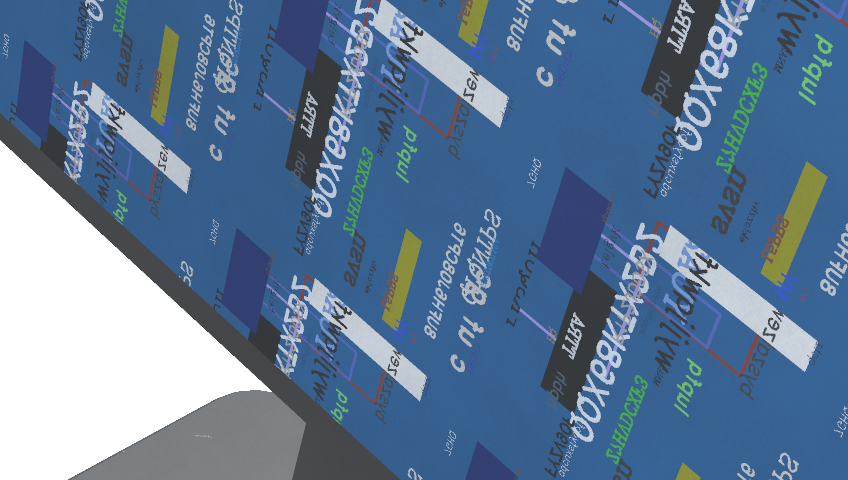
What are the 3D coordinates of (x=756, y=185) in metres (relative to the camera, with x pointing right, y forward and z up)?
(0.074, 0.521, 0.012)

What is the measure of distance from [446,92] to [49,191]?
0.355 m

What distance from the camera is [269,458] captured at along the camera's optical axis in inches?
32.04

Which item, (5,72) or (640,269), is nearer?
(640,269)

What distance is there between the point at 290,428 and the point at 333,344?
0.570ft

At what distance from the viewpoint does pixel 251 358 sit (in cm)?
69.1

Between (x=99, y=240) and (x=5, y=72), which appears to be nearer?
(x=5, y=72)

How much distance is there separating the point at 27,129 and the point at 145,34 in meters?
0.082

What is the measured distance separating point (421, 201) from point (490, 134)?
37mm

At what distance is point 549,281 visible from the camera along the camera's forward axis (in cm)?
58.3

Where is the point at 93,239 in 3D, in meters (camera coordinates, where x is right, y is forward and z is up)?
(-0.125, 0.891, 0.000)

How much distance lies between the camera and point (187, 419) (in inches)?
32.26

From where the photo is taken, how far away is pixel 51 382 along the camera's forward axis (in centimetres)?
83.3

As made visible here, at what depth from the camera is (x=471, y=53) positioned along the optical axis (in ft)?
1.876

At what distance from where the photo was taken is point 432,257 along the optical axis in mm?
612

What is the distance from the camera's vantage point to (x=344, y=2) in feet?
1.964

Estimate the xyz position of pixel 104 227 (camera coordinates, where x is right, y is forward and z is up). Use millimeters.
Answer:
(-98, 721, 4)

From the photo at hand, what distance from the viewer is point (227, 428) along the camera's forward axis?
820 mm

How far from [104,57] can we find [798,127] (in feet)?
0.824

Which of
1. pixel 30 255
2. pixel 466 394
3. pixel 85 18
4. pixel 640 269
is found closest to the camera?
pixel 640 269

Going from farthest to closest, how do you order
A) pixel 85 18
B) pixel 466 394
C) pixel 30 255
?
pixel 30 255, pixel 85 18, pixel 466 394
